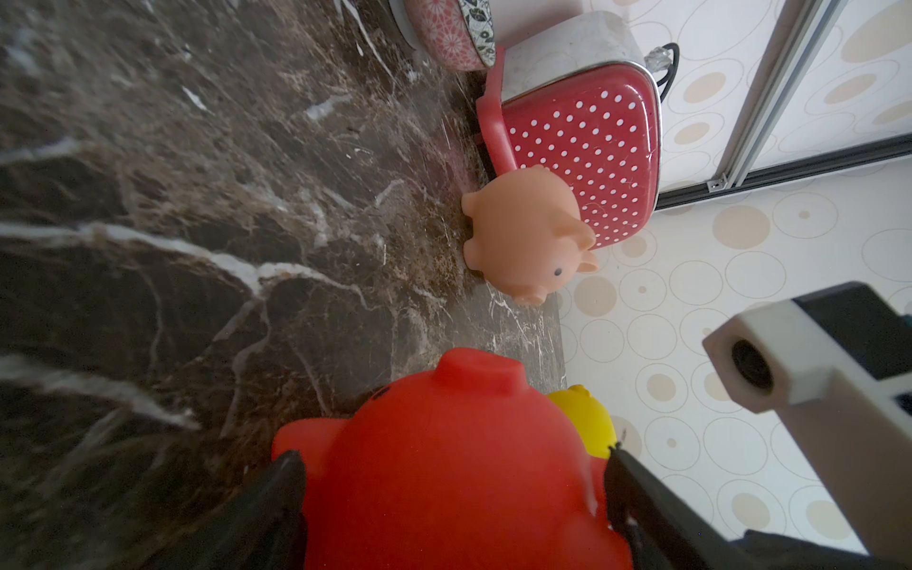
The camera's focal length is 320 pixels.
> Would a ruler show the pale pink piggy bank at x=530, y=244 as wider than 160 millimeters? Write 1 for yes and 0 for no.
0
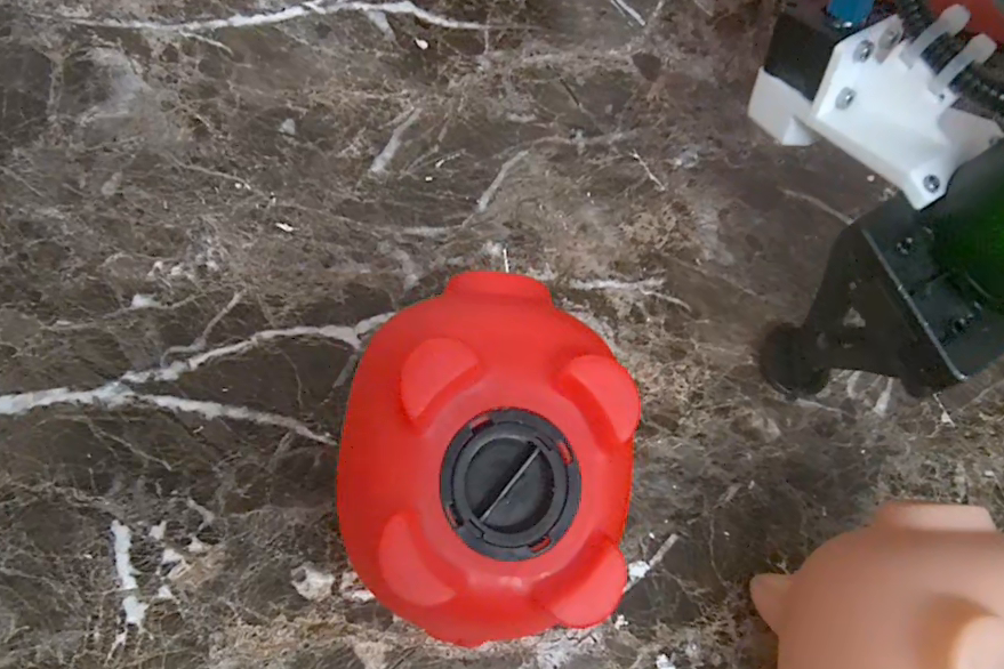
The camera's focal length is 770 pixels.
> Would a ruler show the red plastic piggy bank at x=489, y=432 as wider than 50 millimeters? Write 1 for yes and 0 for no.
1
